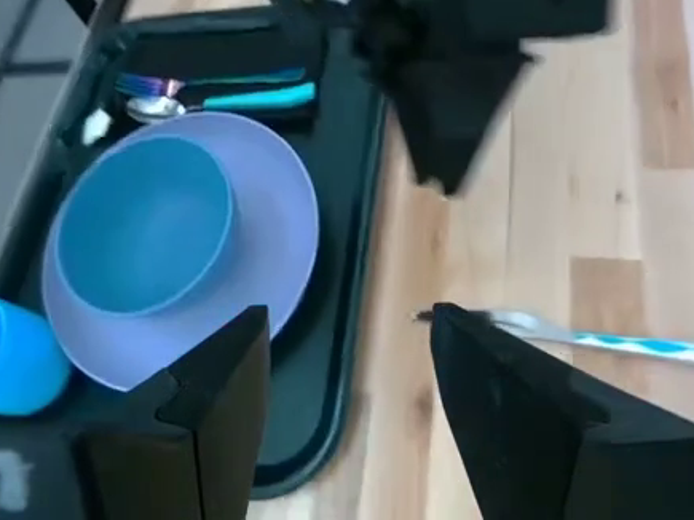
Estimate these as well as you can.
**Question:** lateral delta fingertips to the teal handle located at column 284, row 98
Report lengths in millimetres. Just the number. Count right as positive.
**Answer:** -33

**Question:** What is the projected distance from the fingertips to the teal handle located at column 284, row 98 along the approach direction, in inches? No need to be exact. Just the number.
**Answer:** 16

